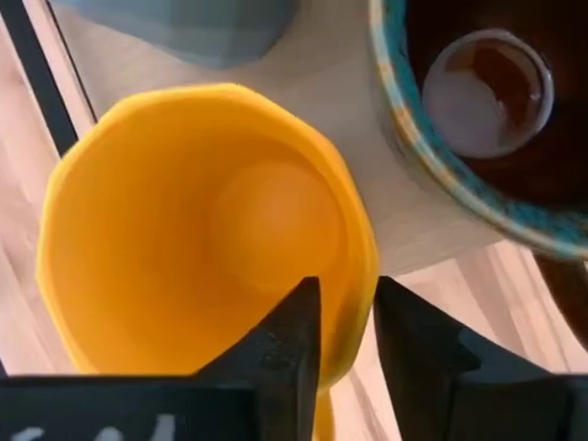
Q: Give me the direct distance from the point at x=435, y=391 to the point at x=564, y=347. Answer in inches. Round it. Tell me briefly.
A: ~13 inches
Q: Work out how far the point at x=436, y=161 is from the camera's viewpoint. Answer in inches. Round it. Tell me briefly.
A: About 3 inches.
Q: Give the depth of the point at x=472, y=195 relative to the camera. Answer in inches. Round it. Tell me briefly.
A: Somewhere near 3 inches.
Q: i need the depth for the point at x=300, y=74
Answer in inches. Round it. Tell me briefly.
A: Somewhere near 7 inches.
